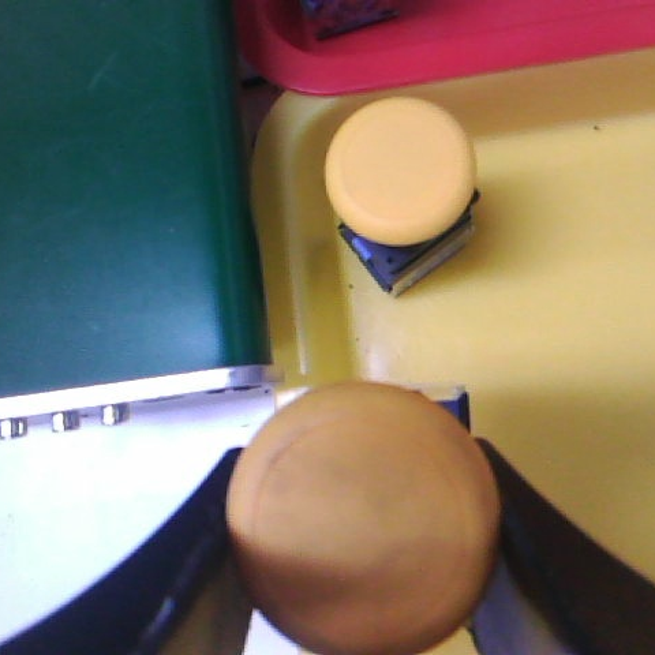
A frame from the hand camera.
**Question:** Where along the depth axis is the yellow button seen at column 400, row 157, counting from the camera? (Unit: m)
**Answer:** ~0.173 metres

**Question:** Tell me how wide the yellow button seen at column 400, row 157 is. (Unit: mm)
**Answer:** ~38 millimetres

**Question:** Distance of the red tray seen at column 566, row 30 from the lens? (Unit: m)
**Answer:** ~0.221 metres

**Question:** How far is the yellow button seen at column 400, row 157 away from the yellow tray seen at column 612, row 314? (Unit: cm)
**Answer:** ~10.8 centimetres

